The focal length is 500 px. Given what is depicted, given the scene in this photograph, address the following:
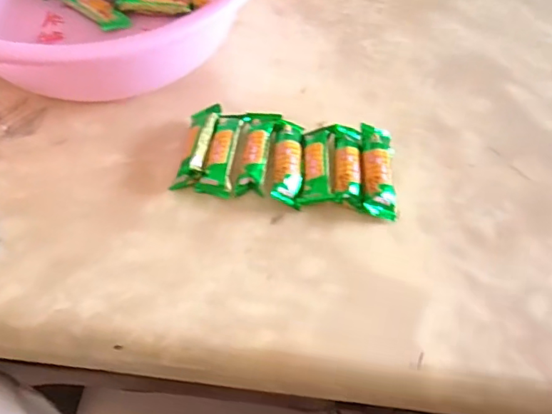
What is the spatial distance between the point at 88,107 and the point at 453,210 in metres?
0.353

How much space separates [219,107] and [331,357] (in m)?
0.244

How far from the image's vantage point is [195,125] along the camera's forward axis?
1.509 feet

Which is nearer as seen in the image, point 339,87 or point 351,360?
point 351,360

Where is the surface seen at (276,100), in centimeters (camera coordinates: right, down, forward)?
(0.0, -10.6, 50.2)

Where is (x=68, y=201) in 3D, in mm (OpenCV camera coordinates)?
(-177, -5, 432)

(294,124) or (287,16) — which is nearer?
(294,124)

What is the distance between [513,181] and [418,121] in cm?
10.4

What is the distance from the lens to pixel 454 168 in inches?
18.25

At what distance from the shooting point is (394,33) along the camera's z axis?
577 mm

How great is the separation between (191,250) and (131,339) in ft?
0.268

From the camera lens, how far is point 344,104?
506 mm

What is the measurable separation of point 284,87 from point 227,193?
5.70 inches

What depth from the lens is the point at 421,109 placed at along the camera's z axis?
0.505 meters

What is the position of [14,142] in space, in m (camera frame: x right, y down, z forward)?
(-0.240, -0.059, 0.463)

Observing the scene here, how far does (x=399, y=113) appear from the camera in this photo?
1.634 feet

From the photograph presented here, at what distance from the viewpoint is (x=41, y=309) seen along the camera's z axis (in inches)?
14.86

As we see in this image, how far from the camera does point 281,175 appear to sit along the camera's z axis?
433mm

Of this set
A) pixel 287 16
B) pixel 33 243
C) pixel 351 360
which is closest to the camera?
pixel 351 360

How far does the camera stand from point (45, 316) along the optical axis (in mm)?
373

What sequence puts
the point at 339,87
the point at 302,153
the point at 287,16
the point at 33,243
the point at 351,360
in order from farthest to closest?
1. the point at 287,16
2. the point at 339,87
3. the point at 302,153
4. the point at 33,243
5. the point at 351,360

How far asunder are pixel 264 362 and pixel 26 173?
0.876 feet

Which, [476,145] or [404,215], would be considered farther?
[476,145]
